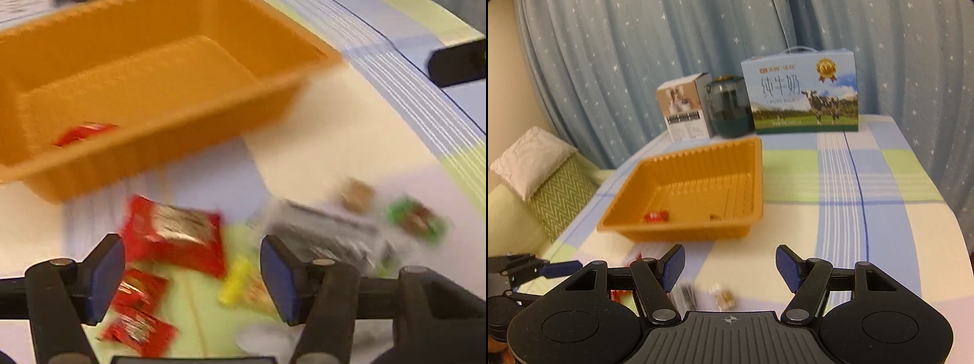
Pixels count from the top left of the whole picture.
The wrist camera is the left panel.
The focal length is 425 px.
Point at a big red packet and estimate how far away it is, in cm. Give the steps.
Position in the image: (178, 241)
Edges: (121, 227), (223, 245)
Size in pixels = sqrt((223 - 121)**2 + (245 - 227)**2) = 104 px
Real size ~ 6.1 cm
Depth = focal length * real size / size in pixels = 425 * 6.1 / 104 = 24.9 cm
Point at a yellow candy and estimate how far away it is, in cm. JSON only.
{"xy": [234, 280], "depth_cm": 23.2}
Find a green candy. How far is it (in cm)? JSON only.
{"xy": [413, 216], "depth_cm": 25.1}
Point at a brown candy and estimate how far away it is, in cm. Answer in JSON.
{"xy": [354, 195], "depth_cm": 27.3}
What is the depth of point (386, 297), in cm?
8.8
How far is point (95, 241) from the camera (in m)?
0.271
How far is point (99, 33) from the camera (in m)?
0.411
